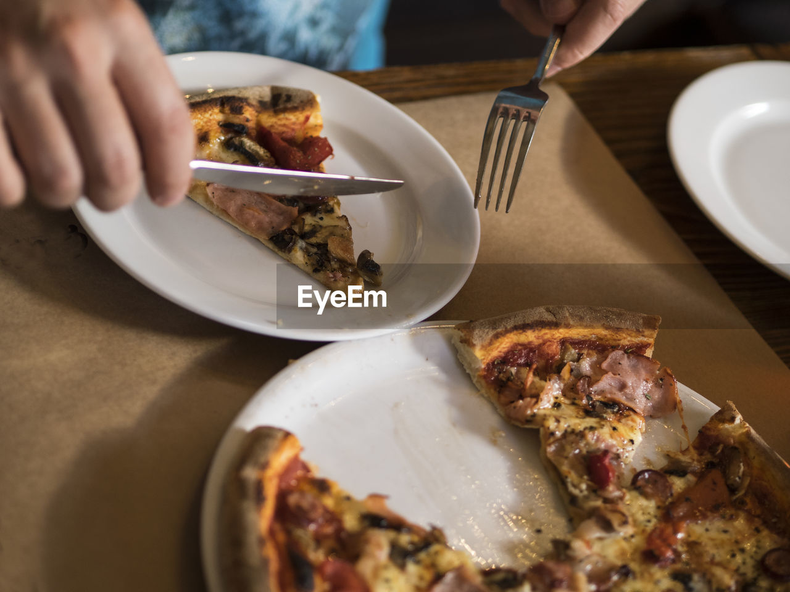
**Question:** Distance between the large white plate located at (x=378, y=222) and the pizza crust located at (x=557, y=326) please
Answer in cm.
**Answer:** 12.9 cm

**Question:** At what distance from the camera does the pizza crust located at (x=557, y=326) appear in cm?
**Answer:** 50.2 cm

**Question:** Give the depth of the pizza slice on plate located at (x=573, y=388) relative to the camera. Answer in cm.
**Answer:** 49.7 cm

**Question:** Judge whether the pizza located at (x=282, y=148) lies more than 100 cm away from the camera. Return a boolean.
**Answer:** False

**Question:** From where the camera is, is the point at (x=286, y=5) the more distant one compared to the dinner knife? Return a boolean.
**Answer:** True

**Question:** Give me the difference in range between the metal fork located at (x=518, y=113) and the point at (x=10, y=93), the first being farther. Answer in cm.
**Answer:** 20.4 cm

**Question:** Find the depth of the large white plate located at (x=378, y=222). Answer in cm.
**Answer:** 56.4 cm

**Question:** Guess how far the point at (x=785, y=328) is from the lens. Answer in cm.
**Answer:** 58.5 cm

